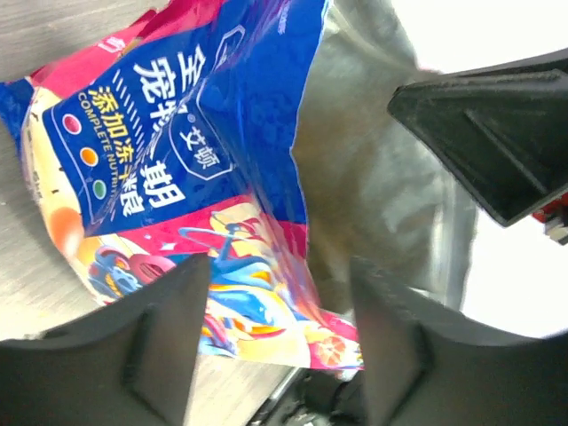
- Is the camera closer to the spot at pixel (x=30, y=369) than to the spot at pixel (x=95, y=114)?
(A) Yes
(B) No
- A
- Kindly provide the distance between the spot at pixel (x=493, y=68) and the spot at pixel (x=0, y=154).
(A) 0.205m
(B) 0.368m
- B
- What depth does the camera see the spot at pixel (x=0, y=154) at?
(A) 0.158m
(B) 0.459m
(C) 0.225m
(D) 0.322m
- D
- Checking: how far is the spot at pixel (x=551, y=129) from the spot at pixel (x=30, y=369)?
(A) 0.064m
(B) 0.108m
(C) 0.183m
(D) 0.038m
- C
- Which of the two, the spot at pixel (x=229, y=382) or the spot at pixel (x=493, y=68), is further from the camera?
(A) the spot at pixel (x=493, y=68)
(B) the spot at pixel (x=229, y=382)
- B
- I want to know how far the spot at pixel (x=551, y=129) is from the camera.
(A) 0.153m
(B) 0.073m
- A
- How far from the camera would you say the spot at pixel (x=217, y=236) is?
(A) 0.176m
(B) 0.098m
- A
